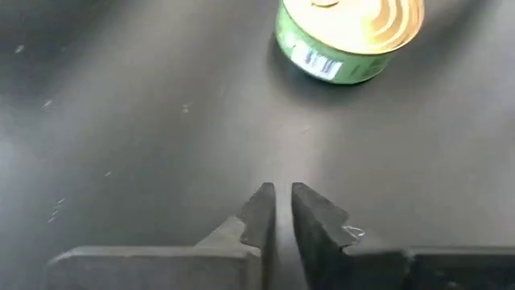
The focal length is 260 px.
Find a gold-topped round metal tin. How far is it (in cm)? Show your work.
Location: (362, 26)
Edges: (300, 27), (420, 27)
Size in the image = 420 - 300 = 120 px
True size ~ 7.1 cm
Distance = focal length * true size / size in the image = 260 * 7.1 / 120 = 15.4 cm
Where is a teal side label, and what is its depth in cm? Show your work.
Location: (336, 67)
Edges: (276, 30), (375, 75)
Size in the image = sqrt((375 - 276)**2 + (75 - 30)**2) = 109 px
True size ~ 7.0 cm
Distance = focal length * true size / size in the image = 260 * 7.0 / 109 = 16.7 cm
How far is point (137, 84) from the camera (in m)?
0.157
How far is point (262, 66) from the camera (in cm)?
17.1
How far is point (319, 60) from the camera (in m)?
0.152
